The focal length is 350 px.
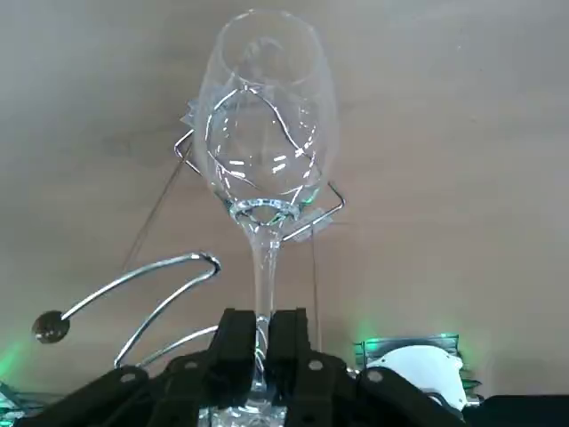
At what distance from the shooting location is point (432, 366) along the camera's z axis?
634 mm

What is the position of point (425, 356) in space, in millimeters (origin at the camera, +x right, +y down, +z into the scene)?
(261, 263, 646)

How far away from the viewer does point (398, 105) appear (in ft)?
1.21

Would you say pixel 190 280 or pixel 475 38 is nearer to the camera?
pixel 475 38

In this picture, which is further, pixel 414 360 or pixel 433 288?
pixel 414 360

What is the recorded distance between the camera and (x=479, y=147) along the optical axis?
1.301 ft

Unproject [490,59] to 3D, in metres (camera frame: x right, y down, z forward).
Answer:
(0.200, -0.156, 0.336)

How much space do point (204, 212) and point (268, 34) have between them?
245 mm

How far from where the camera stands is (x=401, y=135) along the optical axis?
1.281 ft

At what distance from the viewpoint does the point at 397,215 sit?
465 millimetres

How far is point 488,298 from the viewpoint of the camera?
575 millimetres

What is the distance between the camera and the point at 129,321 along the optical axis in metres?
0.65

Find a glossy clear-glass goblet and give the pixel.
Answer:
[262,150]

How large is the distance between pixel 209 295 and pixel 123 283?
0.14 m

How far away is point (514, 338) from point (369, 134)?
0.54 meters

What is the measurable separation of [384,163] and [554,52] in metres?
0.19

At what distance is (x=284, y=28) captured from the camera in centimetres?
31.5

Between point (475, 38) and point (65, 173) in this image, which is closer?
point (475, 38)
